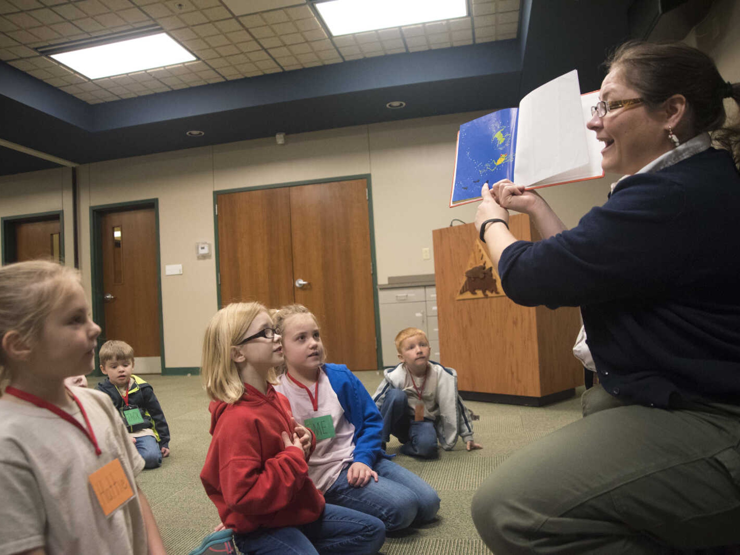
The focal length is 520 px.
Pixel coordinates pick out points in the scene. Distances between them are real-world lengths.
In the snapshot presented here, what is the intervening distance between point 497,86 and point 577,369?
9.00ft

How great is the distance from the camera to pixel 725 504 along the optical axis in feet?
2.66

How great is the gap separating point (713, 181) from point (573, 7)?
3233mm

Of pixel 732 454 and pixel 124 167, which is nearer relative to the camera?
pixel 732 454

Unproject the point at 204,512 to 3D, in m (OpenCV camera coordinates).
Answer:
(-0.65, 0.92, 2.04)

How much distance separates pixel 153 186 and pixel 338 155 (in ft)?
7.70

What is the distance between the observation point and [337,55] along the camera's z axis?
15.8 feet

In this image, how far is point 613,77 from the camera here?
3.49 ft

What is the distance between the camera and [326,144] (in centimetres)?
593

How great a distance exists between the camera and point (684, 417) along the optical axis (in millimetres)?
866

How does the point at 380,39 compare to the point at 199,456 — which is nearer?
the point at 199,456

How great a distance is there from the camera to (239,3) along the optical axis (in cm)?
386

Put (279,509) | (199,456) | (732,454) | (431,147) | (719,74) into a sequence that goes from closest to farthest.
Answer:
1. (732,454)
2. (719,74)
3. (279,509)
4. (199,456)
5. (431,147)

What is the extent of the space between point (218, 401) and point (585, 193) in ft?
15.9

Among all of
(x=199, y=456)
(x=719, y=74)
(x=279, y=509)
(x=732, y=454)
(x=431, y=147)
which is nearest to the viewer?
(x=732, y=454)

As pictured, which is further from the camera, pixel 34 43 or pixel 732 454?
pixel 34 43

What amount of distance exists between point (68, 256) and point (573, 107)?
6821 mm

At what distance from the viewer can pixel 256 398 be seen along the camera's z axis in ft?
4.66

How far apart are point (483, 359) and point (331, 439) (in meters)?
2.17

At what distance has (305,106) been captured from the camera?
5171 millimetres

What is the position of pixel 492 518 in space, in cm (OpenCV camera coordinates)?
(21, 41, 90)

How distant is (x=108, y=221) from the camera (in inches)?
261

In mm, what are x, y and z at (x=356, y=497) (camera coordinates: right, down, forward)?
(-44, 704, 1672)
